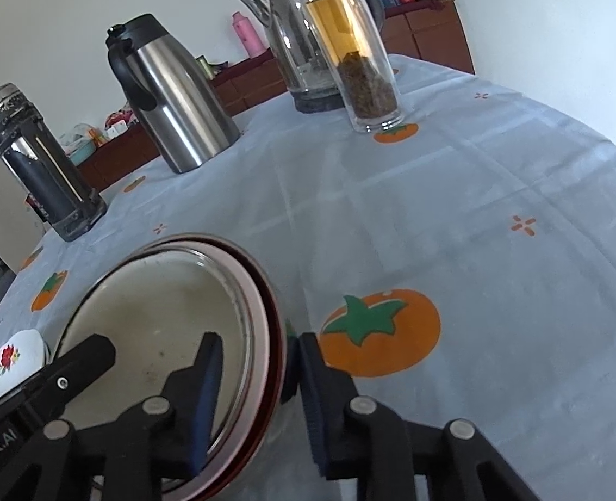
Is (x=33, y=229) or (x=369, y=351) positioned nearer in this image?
(x=369, y=351)

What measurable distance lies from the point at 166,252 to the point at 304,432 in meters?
0.10

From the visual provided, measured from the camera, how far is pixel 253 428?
9.2cm

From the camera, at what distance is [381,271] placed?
197 mm

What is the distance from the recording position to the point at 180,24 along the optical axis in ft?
6.14

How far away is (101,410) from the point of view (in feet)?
0.41

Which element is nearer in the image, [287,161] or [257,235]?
[257,235]

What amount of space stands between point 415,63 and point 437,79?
0.12 metres

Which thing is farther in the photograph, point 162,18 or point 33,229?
point 33,229

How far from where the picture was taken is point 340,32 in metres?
0.28

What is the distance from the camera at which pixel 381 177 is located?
0.887 feet

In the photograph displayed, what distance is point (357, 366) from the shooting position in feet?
0.51

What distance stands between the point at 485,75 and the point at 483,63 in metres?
0.08

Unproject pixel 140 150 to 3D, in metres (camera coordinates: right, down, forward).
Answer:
(-1.152, -0.718, 2.052)

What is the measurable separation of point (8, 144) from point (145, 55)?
29.3cm

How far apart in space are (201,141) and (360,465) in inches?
18.83

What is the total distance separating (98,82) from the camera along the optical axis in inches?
78.61

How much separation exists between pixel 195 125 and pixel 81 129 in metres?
2.54

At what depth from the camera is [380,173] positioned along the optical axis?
0.906 feet

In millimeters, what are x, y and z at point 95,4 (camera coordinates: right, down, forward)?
(-1485, -1894, 1598)

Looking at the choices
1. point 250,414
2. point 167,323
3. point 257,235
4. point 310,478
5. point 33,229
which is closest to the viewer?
point 250,414

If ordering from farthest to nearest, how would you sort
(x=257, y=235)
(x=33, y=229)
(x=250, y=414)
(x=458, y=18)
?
1. (x=33, y=229)
2. (x=458, y=18)
3. (x=257, y=235)
4. (x=250, y=414)

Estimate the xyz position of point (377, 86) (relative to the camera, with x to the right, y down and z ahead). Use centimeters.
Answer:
(7.7, -16.9, 31.3)
